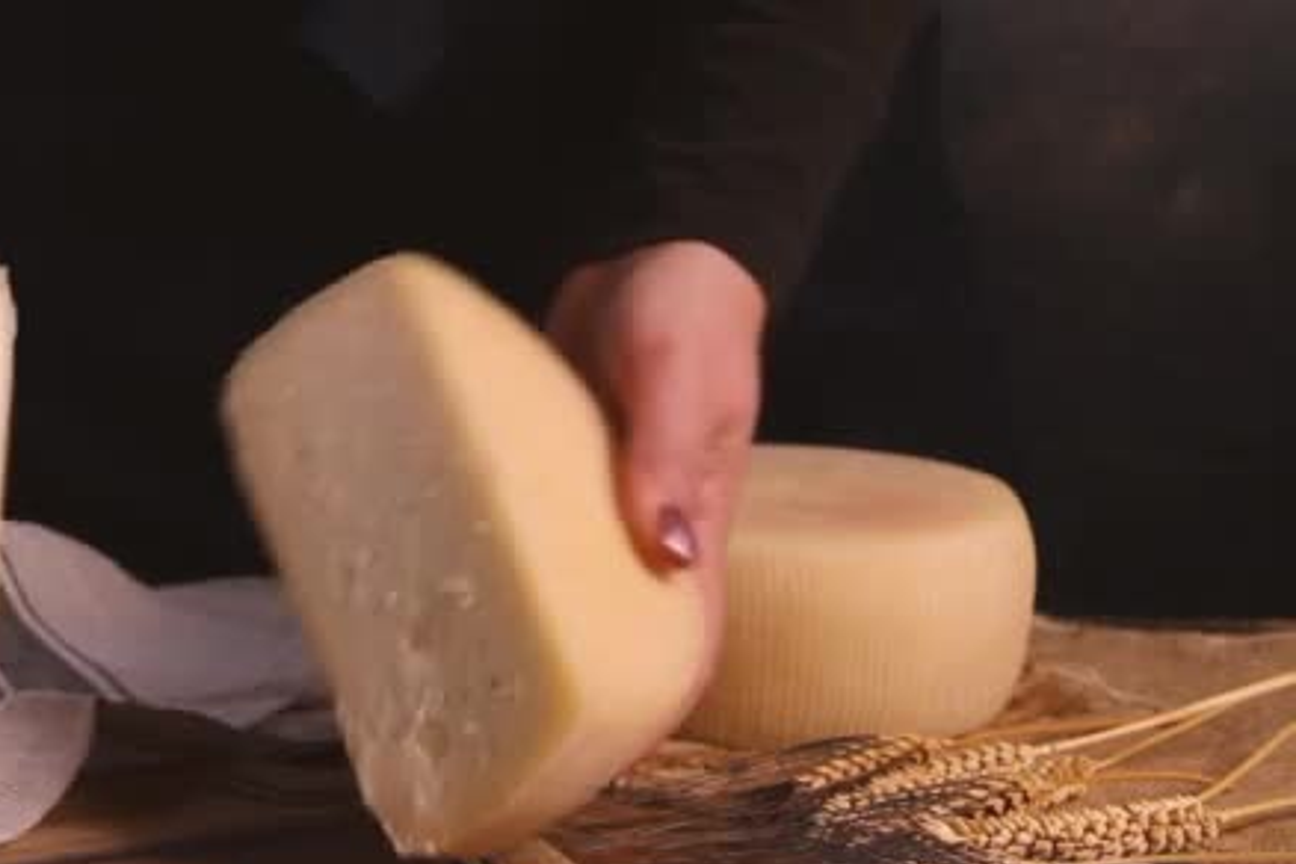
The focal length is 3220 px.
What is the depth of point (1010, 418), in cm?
147.9
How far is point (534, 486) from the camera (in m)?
0.85
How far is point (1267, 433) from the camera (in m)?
1.47
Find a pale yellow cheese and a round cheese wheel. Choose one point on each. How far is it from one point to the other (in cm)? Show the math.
Pale yellow cheese: pixel (460, 557), depth ≈ 85.6 cm
Round cheese wheel: pixel (868, 599), depth ≈ 109.4 cm
Difference in the image plane ≈ 14.5 cm
Depth difference = 109.4 − 85.6 = 23.8 cm
Distance = √(difference in the image plane² + depth difference²) = √(14.5² + 23.8²) = 27.9 cm
